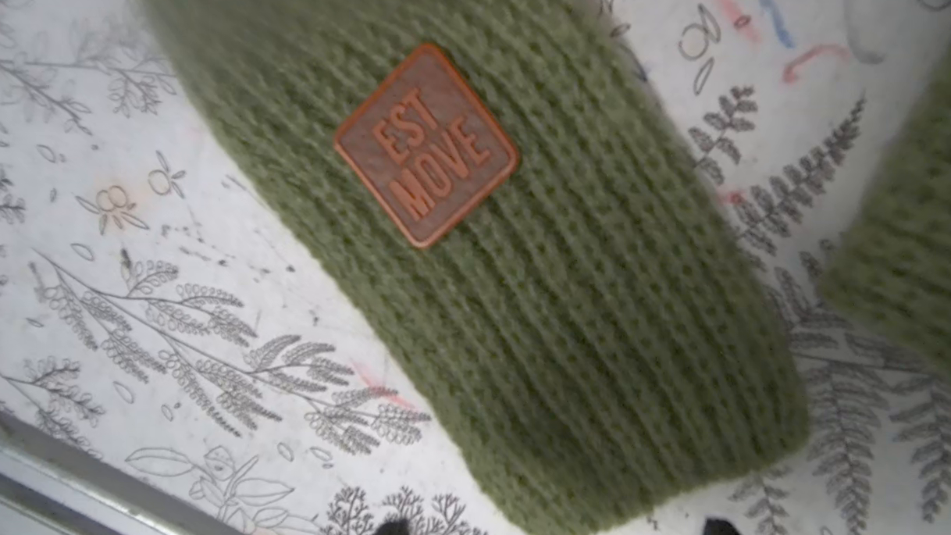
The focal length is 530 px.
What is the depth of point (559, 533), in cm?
13.1
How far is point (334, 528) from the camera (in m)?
0.15
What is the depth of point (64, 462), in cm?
15.4
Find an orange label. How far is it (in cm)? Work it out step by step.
Pixel: (427, 144)
Opposite edges: (370, 190), (481, 101)
Span in pixels = sqrt((481 - 370)^2 + (190 - 101)^2) = 142 px
Actual span ≈ 3.1 cm
Depth = focal length * actual span / span in pixels = 530 * 3.1 / 142 = 11.6 cm
